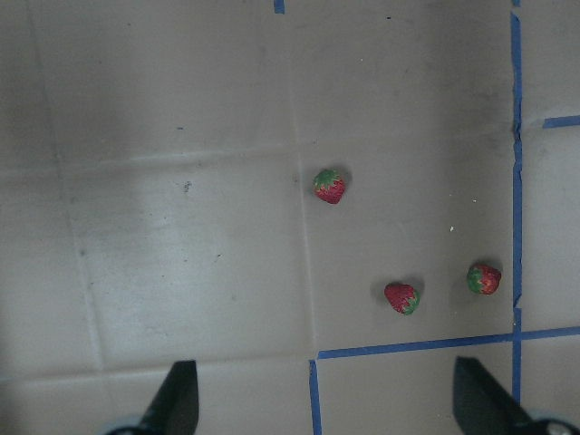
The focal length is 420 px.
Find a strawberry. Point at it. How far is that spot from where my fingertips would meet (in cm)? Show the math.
Where the fingertips would meet: pixel (323, 370), depth ≈ 16.0 cm
Strawberry: pixel (329, 183), depth ≈ 42.9 cm
Forward = object depth - fingertip depth = 42.9 - 16.0 = 26.9 cm
Right of the fingertips ≈ 2.7 cm
Down from the fingertips ≈ -9.4 cm
Total distance = sqrt(forward^2 + right^2 + down^2) = sqrt(26.9^2 + 2.7^2 + (-9.4)^2) = 28.6 cm
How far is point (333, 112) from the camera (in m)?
0.439
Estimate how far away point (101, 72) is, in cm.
42.9
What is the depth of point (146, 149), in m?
0.444
